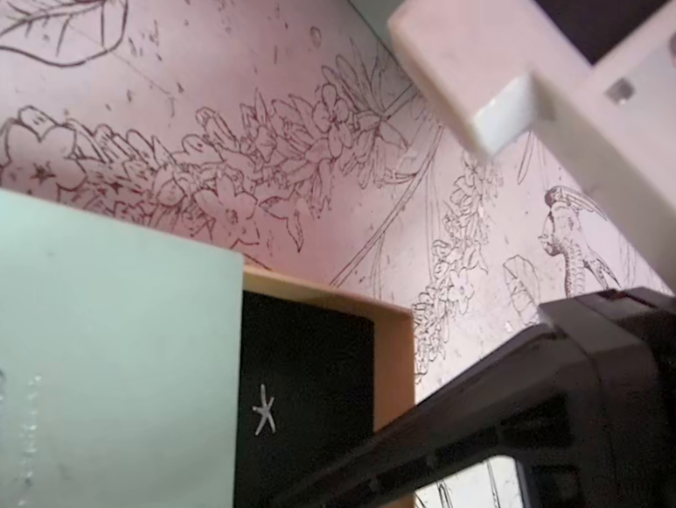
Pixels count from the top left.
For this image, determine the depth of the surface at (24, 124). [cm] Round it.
~13 cm
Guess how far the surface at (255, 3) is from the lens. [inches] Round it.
~7 in
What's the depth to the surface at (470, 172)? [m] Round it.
~0.29 m
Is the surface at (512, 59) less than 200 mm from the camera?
Yes
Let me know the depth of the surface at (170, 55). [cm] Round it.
~16 cm
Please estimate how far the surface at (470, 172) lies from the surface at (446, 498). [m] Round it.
~0.14 m
